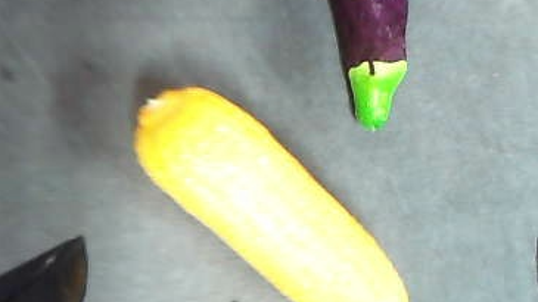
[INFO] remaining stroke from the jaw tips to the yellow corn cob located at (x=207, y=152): 98 mm
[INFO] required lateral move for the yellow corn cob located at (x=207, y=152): left
